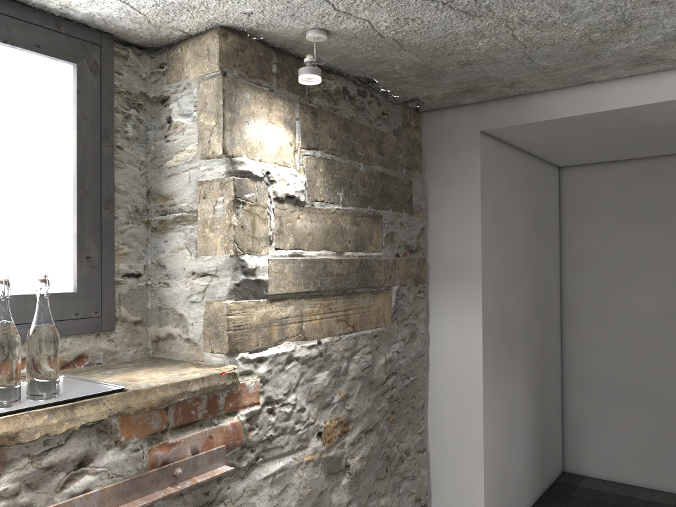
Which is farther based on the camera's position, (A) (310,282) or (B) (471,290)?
(B) (471,290)

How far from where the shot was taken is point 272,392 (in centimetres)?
197

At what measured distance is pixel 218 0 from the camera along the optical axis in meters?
1.68

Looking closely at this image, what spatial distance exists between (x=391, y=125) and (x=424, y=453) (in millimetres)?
1586

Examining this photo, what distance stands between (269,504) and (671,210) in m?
2.93

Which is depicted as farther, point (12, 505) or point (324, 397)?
point (324, 397)

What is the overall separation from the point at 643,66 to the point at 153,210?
194 cm

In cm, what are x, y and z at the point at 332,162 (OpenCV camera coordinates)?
(-2, -36, 229)

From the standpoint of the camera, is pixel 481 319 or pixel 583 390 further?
pixel 583 390

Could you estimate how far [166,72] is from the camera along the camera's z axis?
2.01 metres

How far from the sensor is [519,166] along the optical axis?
3.24 metres

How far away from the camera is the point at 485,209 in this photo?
2.82 metres

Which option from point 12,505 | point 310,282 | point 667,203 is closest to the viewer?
point 12,505

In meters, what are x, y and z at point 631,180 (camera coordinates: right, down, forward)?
(1.82, -0.45, 3.63)

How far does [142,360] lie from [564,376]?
2.90 m

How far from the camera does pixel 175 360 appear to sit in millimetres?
1944

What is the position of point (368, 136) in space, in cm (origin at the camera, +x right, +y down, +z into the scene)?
(13, -50, 250)

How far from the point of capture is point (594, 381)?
3.75 m

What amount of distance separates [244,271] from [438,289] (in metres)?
1.30

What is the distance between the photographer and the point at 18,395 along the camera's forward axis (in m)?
1.35

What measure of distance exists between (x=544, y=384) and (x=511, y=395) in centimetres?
59

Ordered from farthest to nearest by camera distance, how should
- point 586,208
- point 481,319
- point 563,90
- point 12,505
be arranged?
1. point 586,208
2. point 481,319
3. point 563,90
4. point 12,505

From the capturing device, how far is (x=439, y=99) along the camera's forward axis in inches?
107
